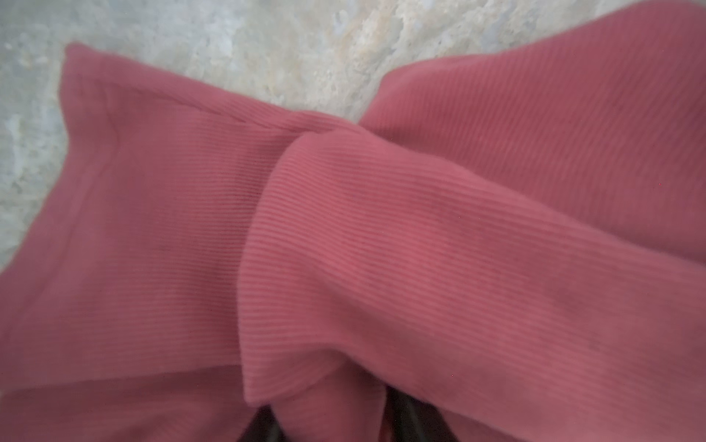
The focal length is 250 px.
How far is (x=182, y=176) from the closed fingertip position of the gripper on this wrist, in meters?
0.094

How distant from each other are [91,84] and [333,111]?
98 millimetres

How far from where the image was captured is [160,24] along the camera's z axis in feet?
0.349

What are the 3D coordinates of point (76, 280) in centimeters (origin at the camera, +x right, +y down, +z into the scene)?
(-10.3, 2.0, 9.4)

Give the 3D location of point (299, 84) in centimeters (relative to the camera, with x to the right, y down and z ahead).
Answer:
(-2.1, -5.6, 10.5)

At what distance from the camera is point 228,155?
0.099m

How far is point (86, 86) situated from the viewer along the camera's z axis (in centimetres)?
10.0

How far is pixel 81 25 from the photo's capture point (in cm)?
10.6

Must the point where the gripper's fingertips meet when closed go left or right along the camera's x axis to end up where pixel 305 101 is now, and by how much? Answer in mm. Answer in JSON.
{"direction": "left", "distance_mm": 17}

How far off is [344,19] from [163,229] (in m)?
0.110

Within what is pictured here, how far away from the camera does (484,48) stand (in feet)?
0.349

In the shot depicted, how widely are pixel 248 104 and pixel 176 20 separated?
5.0 centimetres

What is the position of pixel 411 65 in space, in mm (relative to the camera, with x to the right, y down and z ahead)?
(26, -62, 104)

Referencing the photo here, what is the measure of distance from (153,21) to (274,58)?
5.4 centimetres

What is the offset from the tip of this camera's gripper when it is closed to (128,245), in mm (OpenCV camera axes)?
(-84, -44, 1)

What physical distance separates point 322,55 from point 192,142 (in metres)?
0.064

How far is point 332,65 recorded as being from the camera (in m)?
0.106

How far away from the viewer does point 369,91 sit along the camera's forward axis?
0.106 metres

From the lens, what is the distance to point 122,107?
101 millimetres

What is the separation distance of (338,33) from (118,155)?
0.337ft

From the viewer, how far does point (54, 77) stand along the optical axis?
4.09 inches
